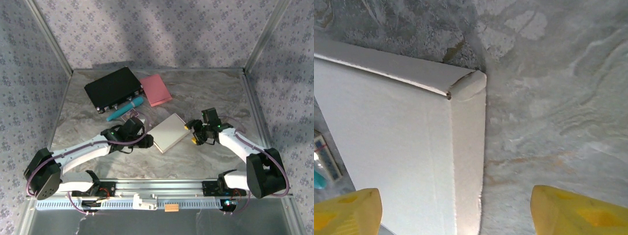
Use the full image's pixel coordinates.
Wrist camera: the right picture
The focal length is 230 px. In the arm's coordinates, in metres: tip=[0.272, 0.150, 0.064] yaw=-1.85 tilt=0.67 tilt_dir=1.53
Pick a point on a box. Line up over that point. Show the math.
Box: at (383, 158)
Spot straight below the gripper: (510, 134)
Gap right in the picture ≈ -0.077 m
Gap up in the picture ≈ -0.036 m
Picture right, in the arm's axes = (cos(yaw), sin(yaw)) = (cos(-1.85), sin(-1.85)) = (-0.276, -0.961)
Picture up, in the arm's axes = (-sin(yaw), cos(yaw)) = (0.961, -0.276)
Move = gap right · picture right + gap up · picture up = -0.077 · (-0.276, -0.961) + (-0.036) · (0.961, -0.276) = (-0.013, 0.084) m
Goal = tip + move = (0.272, 0.150) + (-0.013, 0.084) = (0.259, 0.234) m
Distance to move = √((-0.013)² + 0.084²) = 0.085 m
Lined up already (within 0.02 m)? 0.085 ≥ 0.02, so no
